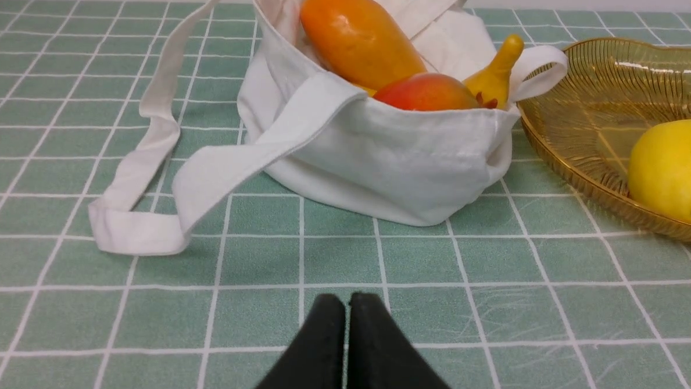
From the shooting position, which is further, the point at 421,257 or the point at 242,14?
the point at 242,14

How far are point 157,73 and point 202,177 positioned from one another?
0.17 meters

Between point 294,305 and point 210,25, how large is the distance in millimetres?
349

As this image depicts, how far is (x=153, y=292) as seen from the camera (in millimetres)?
281

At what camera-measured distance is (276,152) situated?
23.0 cm

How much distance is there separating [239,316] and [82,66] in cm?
29.9

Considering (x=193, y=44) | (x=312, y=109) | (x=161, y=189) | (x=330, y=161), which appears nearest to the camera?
(x=312, y=109)

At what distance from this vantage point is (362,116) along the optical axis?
0.27 meters

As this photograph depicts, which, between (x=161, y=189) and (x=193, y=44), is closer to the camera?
(x=161, y=189)

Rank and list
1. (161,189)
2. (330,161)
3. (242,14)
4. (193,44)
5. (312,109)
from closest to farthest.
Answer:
(312,109), (330,161), (161,189), (193,44), (242,14)

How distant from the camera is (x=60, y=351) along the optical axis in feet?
0.82

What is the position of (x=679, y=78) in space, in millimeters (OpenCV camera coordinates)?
(283, -98, 452)

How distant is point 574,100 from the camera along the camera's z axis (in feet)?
1.48

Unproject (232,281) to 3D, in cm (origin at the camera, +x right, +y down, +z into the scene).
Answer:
(-6.3, 4.8, 29.0)

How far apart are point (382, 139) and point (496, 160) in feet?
0.24

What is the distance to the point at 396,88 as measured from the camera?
302mm

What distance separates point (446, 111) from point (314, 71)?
7.1 cm

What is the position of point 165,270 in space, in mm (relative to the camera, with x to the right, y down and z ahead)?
(-101, 43, 292)

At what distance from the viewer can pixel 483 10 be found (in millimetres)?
601

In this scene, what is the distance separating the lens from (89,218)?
0.32m

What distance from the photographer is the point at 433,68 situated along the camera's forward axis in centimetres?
41.9

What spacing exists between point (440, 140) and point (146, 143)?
0.701 ft
